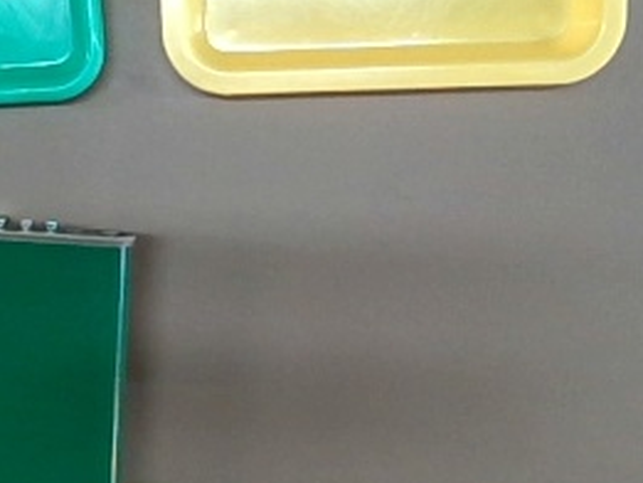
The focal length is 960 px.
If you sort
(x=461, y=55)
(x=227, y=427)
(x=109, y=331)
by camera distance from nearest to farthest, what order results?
(x=109, y=331), (x=461, y=55), (x=227, y=427)

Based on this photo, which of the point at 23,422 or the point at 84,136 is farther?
the point at 84,136

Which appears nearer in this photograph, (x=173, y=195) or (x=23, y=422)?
(x=23, y=422)

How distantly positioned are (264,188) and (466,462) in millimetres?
217

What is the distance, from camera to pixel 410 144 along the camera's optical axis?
1.905ft

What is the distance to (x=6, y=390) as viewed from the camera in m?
0.522

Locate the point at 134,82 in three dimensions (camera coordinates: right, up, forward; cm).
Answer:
(-11.3, 9.5, 56.2)

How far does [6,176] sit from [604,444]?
41.0 cm

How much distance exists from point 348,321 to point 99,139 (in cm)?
18.9

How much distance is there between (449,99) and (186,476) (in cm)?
28.7

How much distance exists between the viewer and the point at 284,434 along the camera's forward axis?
0.607m

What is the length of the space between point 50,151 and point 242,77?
0.127 m

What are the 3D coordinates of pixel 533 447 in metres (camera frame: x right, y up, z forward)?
(0.132, -0.130, 0.620)

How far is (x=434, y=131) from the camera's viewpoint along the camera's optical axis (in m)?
0.580

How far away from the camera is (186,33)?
54.3 centimetres

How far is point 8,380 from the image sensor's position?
52.1cm

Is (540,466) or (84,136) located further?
(540,466)

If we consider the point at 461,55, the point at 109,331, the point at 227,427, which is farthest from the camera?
the point at 227,427

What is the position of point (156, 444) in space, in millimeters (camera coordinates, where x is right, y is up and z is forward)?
(-105, -128, 602)

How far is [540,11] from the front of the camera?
57.4cm

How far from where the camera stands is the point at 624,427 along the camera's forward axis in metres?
0.622

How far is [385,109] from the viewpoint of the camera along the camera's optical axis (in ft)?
1.888

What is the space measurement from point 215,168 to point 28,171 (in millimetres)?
114
